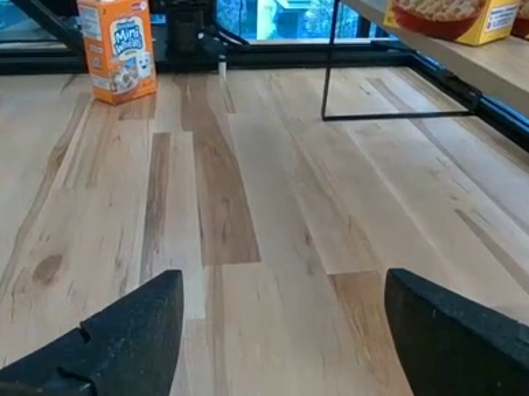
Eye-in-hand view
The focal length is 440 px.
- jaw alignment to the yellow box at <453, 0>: 12.1 centimetres to the right; 8.3 centimetres up.
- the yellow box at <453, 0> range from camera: 28.2 centimetres.
